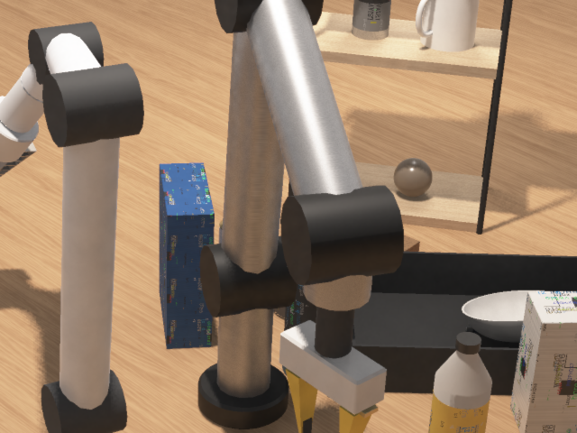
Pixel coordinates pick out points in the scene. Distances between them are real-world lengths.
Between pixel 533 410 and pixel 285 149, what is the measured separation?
56.7cm

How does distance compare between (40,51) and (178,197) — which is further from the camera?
(178,197)

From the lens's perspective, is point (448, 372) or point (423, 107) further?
point (423, 107)

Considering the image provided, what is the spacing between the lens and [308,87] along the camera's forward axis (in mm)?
1433

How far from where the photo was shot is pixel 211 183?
2396mm

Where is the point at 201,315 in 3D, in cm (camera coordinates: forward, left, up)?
(191.8, 12.2, -13.9)

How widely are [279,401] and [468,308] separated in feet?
1.20

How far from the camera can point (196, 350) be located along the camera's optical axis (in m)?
1.94

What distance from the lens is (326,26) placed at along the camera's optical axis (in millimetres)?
2274

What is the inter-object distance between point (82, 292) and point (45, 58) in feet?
1.39

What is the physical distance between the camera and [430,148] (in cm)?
256.6

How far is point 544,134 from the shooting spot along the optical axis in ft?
8.67

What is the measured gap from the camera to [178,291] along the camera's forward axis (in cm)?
189.4

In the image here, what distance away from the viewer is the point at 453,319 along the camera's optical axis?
6.680 ft

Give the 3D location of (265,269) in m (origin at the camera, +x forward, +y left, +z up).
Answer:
(1.698, 0.029, -0.066)

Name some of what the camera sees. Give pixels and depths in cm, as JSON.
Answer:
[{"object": "bottle", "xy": [462, 390], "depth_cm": 163.9}, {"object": "box", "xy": [183, 253], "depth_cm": 186.5}]

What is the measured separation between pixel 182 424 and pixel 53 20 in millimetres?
1515

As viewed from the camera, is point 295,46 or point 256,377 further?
point 256,377
